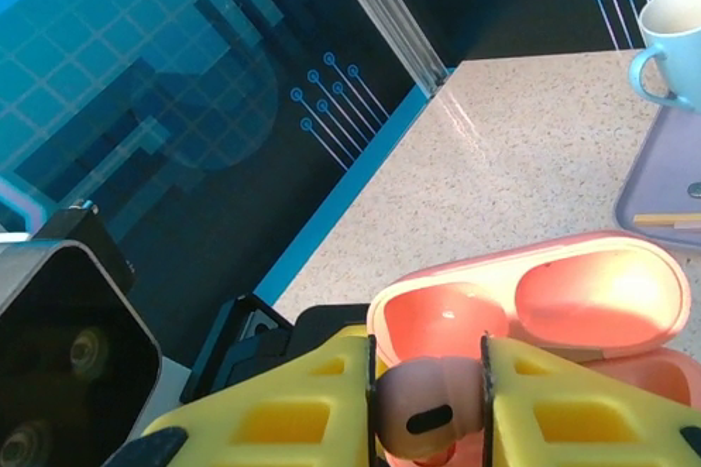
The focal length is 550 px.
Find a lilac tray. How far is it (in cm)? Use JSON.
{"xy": [684, 151], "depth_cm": 49.4}
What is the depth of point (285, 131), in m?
0.751
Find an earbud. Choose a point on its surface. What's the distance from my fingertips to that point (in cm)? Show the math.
Where the fingertips would meet: pixel (430, 370), depth ≈ 9.3 cm
Earbud: pixel (428, 402), depth ≈ 7.8 cm
Forward = object depth - fingertip depth = 7.8 - 9.3 = -1.5 cm
Right of the fingertips ≈ -0.1 cm
Down from the fingertips ≈ -0.1 cm
Total distance = √(forward² + right² + down²) = √((-1.5)² + (-0.1)² + (-0.1)²) = 1.5 cm
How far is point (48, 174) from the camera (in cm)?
57.1
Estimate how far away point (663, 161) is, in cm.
50.0
